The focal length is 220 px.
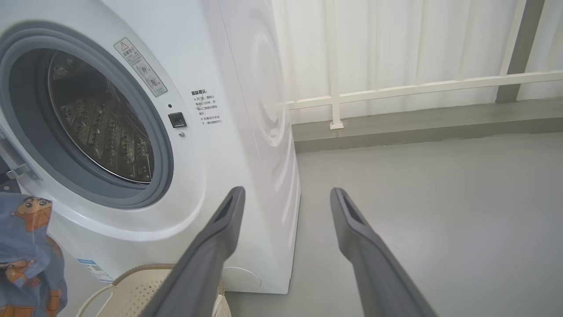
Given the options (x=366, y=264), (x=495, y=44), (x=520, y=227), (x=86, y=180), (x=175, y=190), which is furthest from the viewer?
(x=495, y=44)

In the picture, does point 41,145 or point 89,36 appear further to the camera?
point 41,145

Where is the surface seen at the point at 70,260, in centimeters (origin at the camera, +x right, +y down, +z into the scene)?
(-80.5, 32.8, 79.5)

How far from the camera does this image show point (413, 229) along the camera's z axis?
643mm

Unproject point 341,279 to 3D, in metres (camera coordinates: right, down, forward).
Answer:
(0.159, 0.271, 0.559)

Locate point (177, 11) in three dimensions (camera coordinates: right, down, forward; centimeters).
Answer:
(-11.2, -18.0, 23.2)

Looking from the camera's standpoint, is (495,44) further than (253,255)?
Yes

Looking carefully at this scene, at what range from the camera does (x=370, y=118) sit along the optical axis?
124.2cm

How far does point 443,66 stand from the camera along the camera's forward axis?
993 millimetres

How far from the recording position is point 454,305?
454mm

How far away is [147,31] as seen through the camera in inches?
9.79

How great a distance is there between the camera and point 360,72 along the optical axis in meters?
1.083

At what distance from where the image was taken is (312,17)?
3.205 ft

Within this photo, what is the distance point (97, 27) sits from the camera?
271 millimetres

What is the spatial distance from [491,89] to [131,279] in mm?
1757

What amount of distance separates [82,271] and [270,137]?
0.851m

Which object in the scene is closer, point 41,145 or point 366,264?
point 366,264

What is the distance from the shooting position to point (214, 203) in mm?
382

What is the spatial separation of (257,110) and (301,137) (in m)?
0.822

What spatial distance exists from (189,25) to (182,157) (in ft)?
0.649

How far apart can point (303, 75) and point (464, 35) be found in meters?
0.731

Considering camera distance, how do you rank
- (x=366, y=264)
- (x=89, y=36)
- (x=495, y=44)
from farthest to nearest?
(x=495, y=44) > (x=89, y=36) > (x=366, y=264)

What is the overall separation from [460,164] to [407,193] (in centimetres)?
30.1
